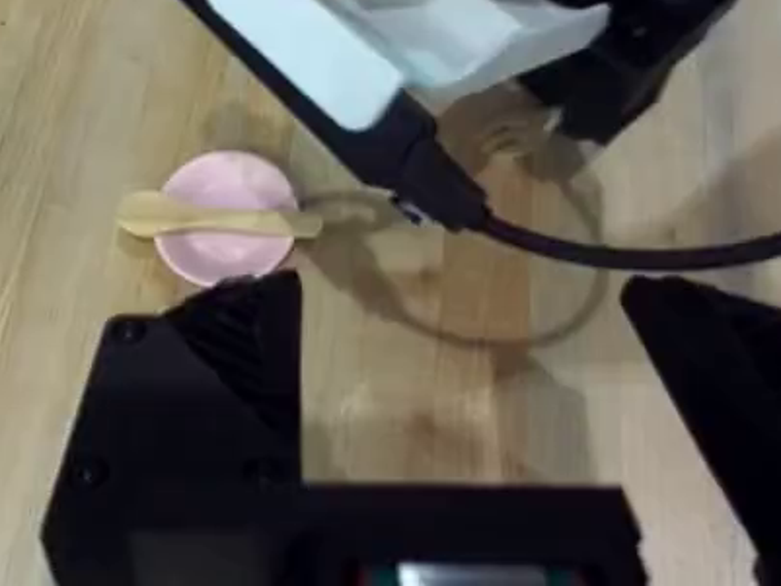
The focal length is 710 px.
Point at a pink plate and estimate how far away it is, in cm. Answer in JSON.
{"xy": [228, 180], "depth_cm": 39.5}
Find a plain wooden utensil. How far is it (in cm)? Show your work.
Location: (156, 215)
Opposite edges: (119, 213), (320, 216)
Size in pixels = √((320 - 119)² + (216 - 213)²) = 201 px
Physical size ≈ 10.7 cm
Distance = focal length · physical size / size in pixels = 710 · 10.7 / 201 = 37.8 cm
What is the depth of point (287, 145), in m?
0.409
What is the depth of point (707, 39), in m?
0.420
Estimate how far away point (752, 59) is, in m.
0.414
